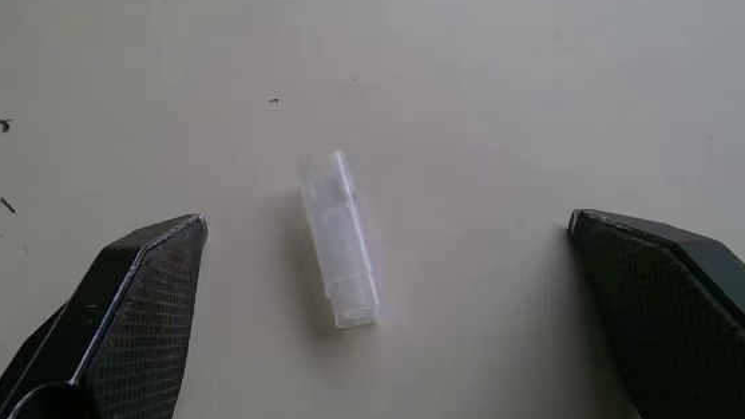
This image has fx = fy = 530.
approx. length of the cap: 3 centimeters.
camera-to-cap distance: 10 centimeters.
